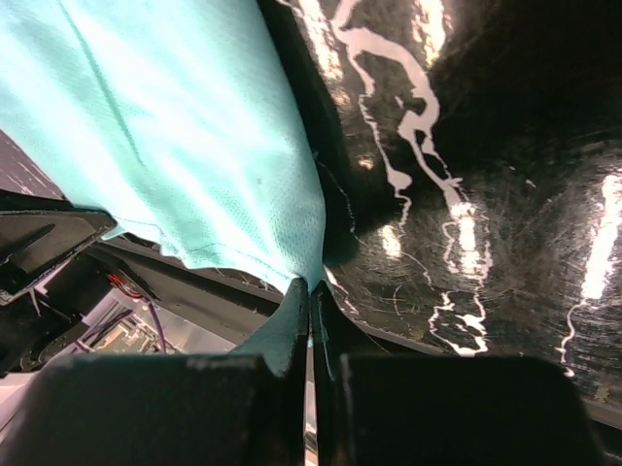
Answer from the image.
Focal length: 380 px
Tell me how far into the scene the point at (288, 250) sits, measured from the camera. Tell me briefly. Around 14.3 cm.
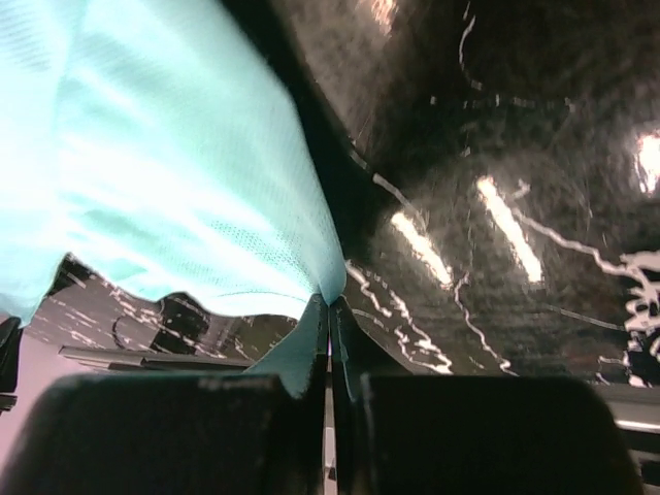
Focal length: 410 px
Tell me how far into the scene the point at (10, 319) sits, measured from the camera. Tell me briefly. Around 44.0 cm.
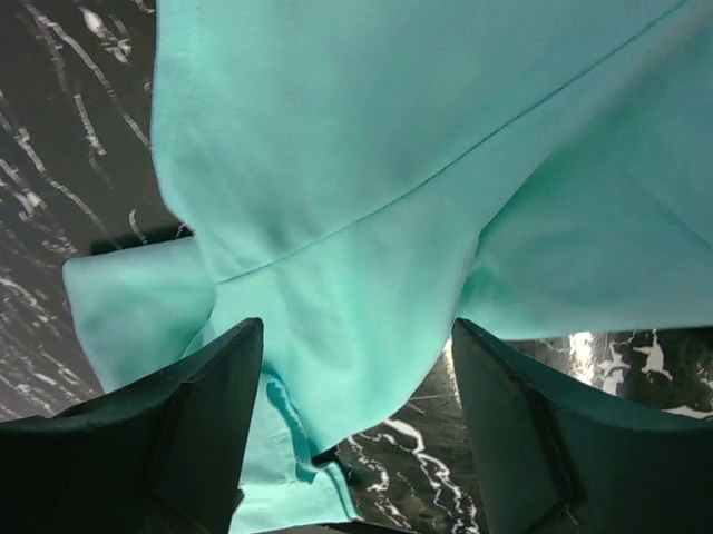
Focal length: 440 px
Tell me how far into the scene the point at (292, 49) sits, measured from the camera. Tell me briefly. Around 13.9 cm.
